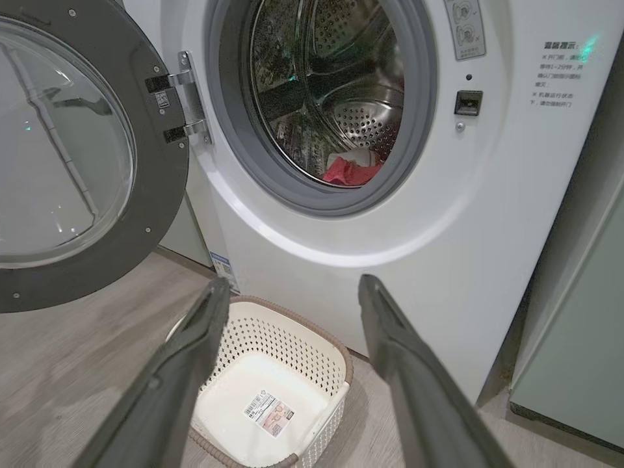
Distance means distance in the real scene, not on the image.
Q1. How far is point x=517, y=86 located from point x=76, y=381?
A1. Approx. 35.5 in

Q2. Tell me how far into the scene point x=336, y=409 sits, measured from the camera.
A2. Approx. 15.5 in

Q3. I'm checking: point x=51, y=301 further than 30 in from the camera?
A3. No

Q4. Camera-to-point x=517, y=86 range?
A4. Approx. 10.4 in

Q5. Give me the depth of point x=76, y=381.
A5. Approx. 25.5 in

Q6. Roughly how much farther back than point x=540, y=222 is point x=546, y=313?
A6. Approx. 2.6 in

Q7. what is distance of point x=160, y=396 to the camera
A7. Approx. 2.4 in

